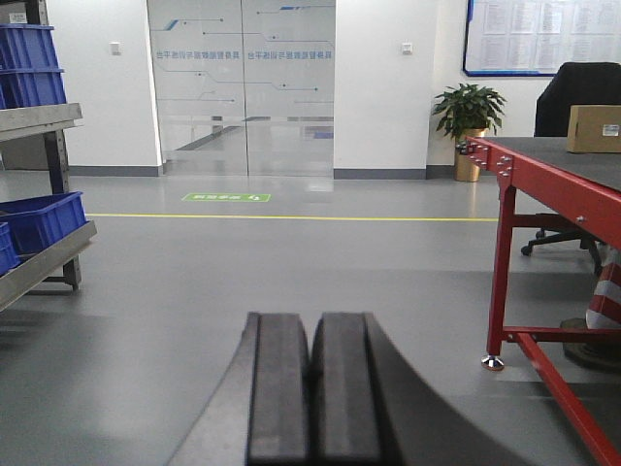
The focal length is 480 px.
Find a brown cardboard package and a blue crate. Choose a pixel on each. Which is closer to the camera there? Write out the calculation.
Brown cardboard package: pixel (594, 131), depth: about 153.8 cm
Blue crate: pixel (26, 46), depth: about 176.5 cm
Depths: 153.8 < 176.5
Closer: brown cardboard package
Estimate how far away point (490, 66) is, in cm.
468.5
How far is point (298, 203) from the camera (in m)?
3.861
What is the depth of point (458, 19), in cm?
460.0
